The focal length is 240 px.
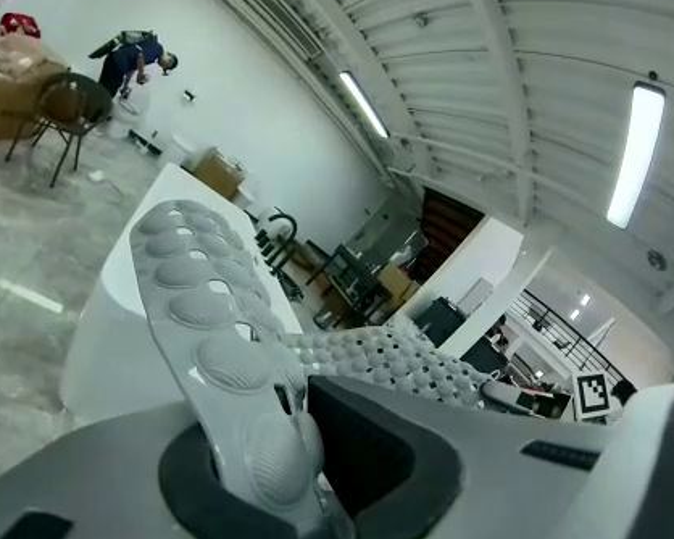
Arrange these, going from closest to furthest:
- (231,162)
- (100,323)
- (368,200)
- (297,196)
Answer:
1. (100,323)
2. (231,162)
3. (297,196)
4. (368,200)

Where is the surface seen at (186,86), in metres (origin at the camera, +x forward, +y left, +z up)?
(2.656, 2.184, 2.771)

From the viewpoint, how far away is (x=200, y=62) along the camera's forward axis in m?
2.56

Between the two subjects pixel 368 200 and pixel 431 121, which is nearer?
pixel 431 121

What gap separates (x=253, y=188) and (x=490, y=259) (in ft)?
14.28

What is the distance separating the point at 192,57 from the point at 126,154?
182.8cm

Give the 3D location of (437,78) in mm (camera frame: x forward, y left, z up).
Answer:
(2135, -1144, 2010)

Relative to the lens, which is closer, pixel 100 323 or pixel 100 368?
pixel 100 323

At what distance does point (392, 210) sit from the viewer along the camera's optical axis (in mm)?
6018

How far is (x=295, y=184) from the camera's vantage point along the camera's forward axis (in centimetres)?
455.1

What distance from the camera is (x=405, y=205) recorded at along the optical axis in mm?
5804

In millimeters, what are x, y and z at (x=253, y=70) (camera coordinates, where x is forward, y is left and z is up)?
(3019, 1225, 3176)

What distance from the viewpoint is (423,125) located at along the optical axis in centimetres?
313.3

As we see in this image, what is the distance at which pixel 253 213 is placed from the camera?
4436 millimetres

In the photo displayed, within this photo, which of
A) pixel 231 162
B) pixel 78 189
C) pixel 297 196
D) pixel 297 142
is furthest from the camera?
pixel 297 196

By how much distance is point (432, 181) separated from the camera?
3841 millimetres

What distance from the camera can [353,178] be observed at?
517.5 centimetres

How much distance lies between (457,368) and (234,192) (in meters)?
3.74

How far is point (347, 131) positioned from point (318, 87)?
112.3 cm

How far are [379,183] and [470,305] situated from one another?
3.32 meters

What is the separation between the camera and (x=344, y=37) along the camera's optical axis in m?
2.11

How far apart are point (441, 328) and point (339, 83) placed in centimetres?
416.2
